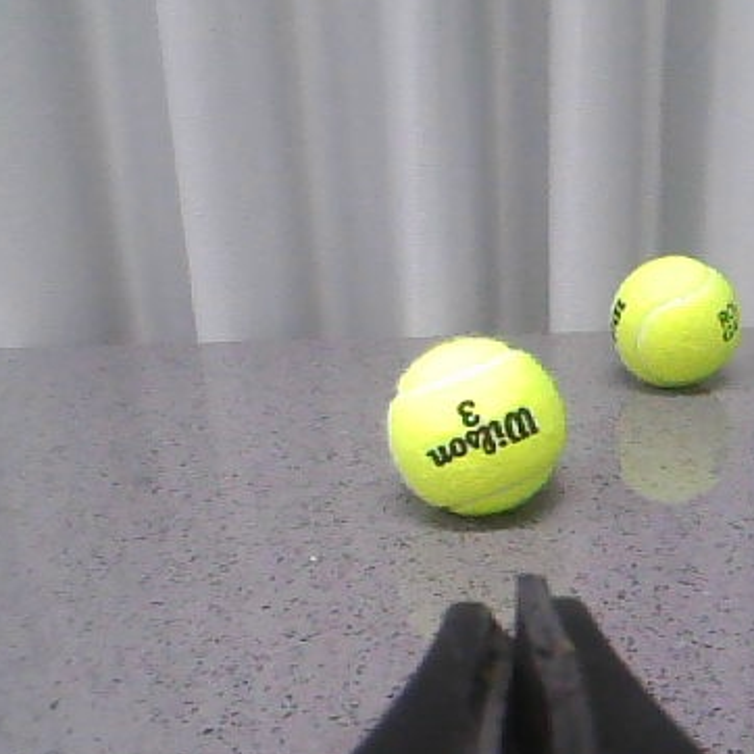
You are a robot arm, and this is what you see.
Operator: need width of the tennis ball at (478, 423)
In cm, please. Leave out the unit.
Robot: 6.6
Operator: Say the depth of the tennis ball at (478, 423). In cm, please. Leave out the unit.
Robot: 36.4
